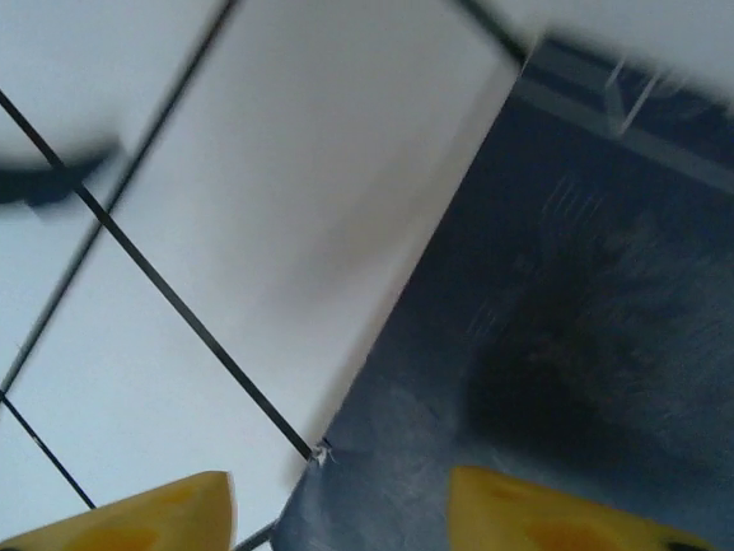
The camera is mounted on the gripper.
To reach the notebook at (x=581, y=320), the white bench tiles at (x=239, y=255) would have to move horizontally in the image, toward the right.
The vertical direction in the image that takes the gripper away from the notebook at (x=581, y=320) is down.
